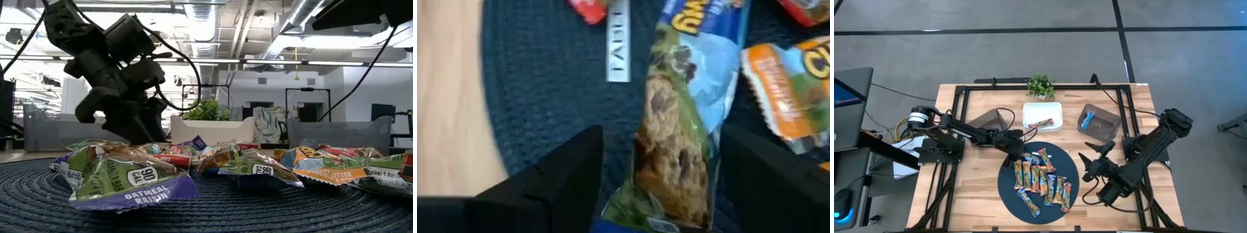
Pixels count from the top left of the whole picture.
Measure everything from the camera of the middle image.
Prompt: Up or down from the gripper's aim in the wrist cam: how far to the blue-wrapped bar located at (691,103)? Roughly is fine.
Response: Offset is 1 cm up.

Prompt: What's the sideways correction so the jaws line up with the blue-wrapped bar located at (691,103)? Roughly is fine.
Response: Should be 1 cm to the right.

